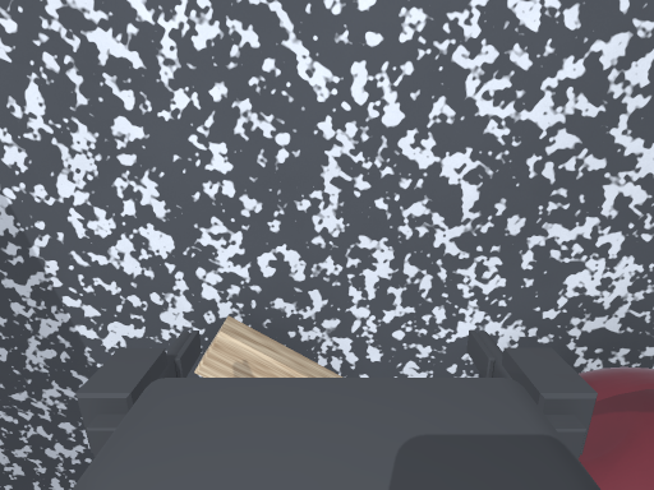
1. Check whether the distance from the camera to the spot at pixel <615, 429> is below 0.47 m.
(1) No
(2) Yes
2
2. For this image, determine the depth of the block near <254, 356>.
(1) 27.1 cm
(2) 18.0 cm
2
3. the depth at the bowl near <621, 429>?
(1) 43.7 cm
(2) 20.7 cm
2
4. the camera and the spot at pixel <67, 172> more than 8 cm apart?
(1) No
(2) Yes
2
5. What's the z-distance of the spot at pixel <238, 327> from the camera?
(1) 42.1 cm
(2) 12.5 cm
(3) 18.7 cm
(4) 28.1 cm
3
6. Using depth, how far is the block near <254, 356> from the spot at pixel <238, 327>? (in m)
0.018 m
